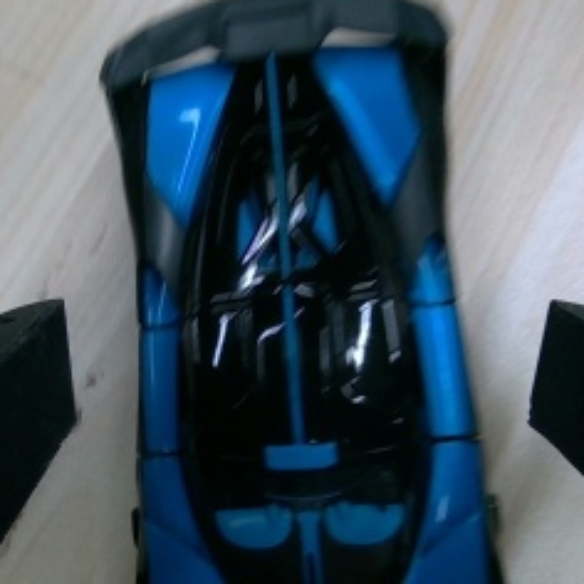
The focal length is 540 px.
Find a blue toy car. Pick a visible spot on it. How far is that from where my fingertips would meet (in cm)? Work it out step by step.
Where the fingertips would meet: pixel (303, 317), depth ≈ 11.2 cm
Blue toy car: pixel (310, 449), depth ≈ 9.9 cm
Ahead = object depth - fingertip depth = 9.9 - 11.2 = -1.3 cm
Right of the fingertips ≈ 0.0 cm
Down from the fingertips ≈ 2.4 cm
Distance = sqrt(ahead^2 + right^2 + down^2) = sqrt((-1.3)^2 + 0.0^2 + 2.4^2) = 2.7 cm
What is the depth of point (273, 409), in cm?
10.1
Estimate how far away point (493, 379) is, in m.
0.119
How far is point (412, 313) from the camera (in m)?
0.102
